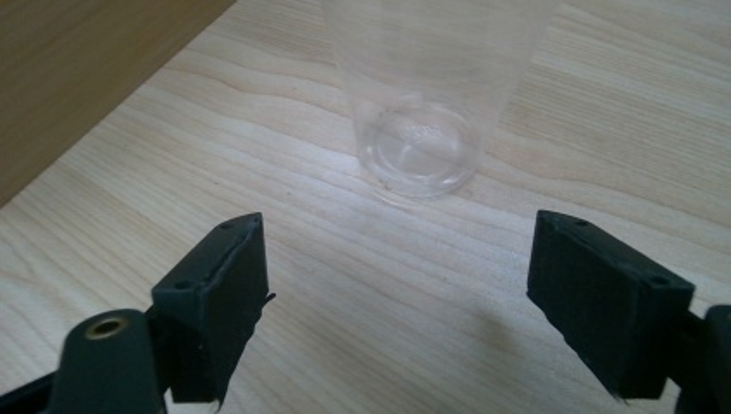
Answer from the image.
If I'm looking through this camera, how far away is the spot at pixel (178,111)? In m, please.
0.167 meters
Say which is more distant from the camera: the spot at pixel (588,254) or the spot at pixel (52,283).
The spot at pixel (52,283)
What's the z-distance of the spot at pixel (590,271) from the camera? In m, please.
0.073 meters
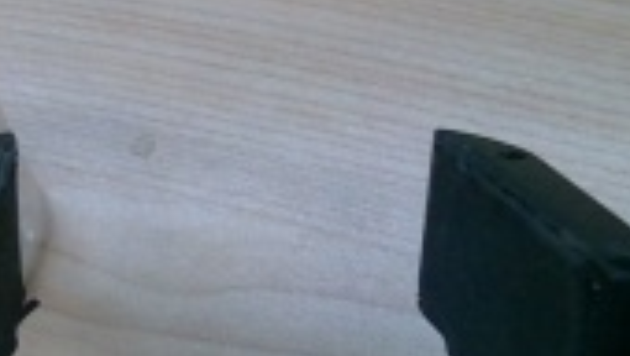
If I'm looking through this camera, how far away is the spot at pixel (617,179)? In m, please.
0.158 meters
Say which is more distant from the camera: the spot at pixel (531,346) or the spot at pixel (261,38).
The spot at pixel (261,38)
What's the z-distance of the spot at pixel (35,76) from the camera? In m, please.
0.168 meters
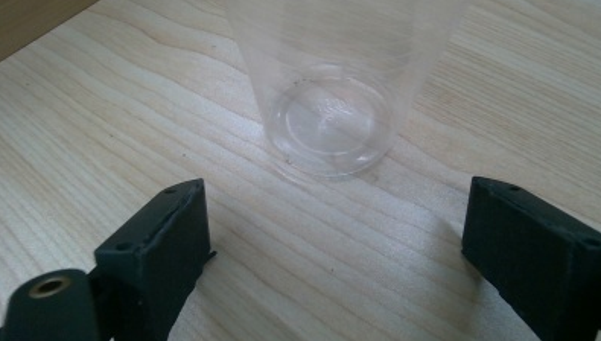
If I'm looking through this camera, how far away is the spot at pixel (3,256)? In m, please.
0.101 meters
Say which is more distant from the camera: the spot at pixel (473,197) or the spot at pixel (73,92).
The spot at pixel (73,92)
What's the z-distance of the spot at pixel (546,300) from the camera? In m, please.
0.063 meters
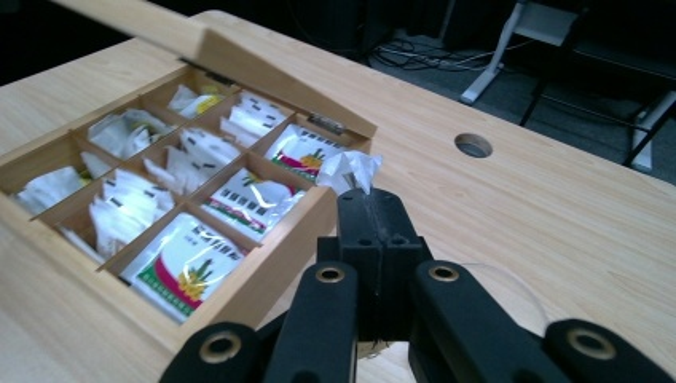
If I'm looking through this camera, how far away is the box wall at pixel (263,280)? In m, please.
0.241 meters
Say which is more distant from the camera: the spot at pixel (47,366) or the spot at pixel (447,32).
The spot at pixel (447,32)
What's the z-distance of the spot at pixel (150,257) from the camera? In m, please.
0.234 meters
